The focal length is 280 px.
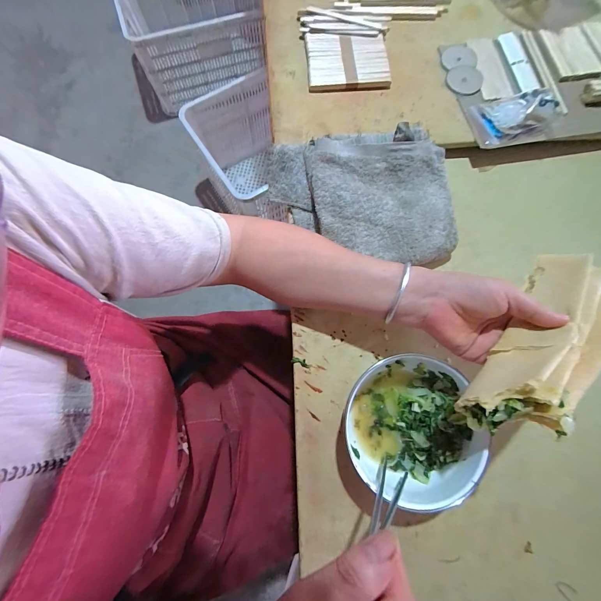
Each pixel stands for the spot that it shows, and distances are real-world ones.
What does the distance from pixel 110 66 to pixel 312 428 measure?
1902 millimetres

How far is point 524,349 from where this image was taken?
0.860 feet

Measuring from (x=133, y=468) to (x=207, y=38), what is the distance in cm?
148.8

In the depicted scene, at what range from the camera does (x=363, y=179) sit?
0.371 meters

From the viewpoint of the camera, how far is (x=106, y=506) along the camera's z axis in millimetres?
214

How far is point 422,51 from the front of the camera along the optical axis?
460 mm

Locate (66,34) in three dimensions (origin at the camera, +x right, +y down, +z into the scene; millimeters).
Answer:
(-1158, -1319, 1411)

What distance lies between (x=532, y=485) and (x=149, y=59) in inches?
66.61

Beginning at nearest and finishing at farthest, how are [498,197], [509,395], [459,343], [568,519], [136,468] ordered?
[509,395] → [136,468] → [459,343] → [568,519] → [498,197]

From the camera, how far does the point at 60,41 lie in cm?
142.2

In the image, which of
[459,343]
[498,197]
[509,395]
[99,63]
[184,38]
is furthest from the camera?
[99,63]

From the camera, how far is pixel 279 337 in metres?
0.550

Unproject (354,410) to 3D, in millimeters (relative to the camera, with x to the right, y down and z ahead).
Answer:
(63, 129, 334)

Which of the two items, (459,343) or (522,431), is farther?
(522,431)

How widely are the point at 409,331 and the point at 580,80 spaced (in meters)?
0.480

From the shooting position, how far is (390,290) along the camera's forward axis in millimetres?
295

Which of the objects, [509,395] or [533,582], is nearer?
[509,395]

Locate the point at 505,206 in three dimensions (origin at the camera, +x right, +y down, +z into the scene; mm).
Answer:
(303, -139, 420)

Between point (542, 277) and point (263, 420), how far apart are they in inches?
17.02

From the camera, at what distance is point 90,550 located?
0.199m

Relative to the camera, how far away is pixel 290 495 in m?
0.469

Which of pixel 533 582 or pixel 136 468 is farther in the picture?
pixel 533 582

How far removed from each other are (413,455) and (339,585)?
0.200 meters
